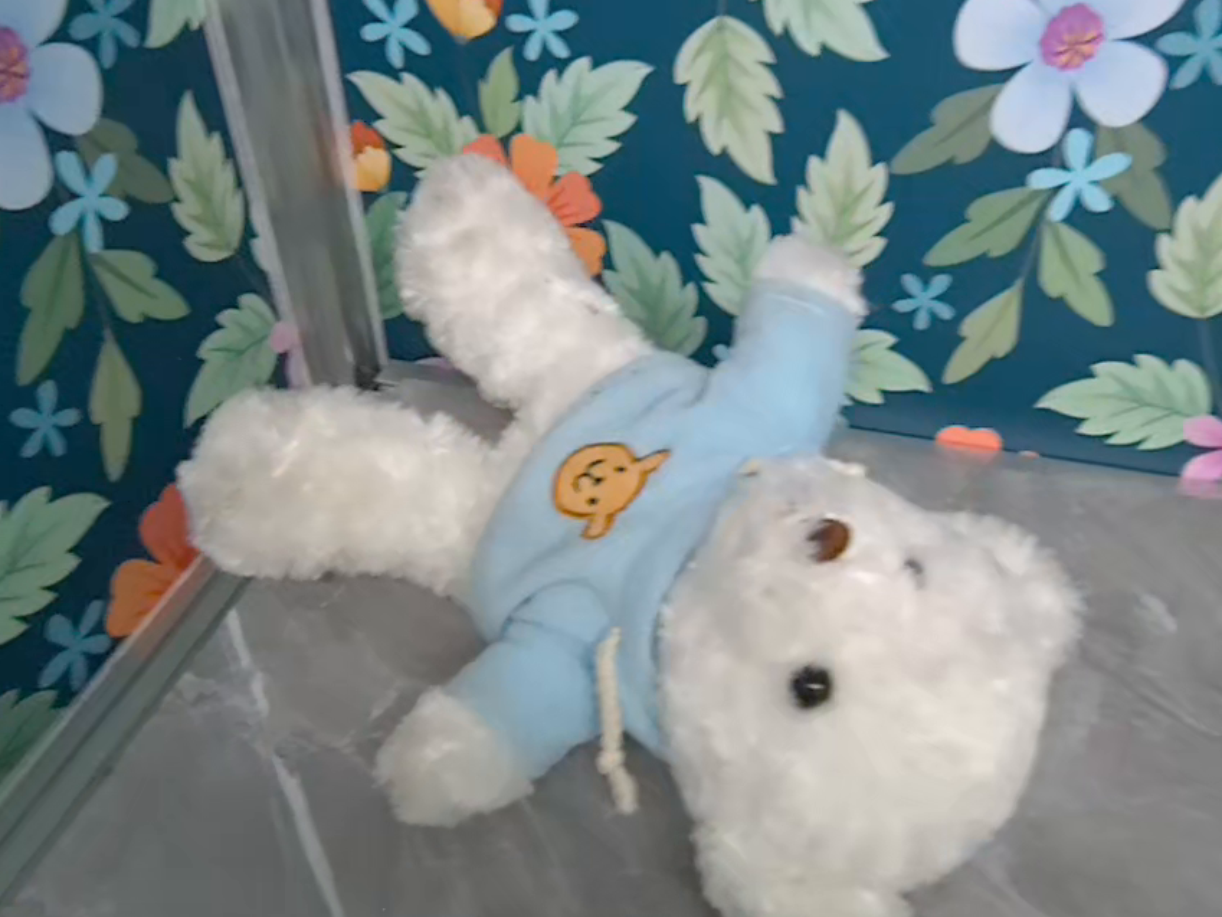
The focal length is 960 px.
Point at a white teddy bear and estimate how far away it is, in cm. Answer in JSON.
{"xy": [815, 637], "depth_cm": 26.6}
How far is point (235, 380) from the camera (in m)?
0.471
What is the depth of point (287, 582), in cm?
39.4
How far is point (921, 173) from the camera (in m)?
0.438
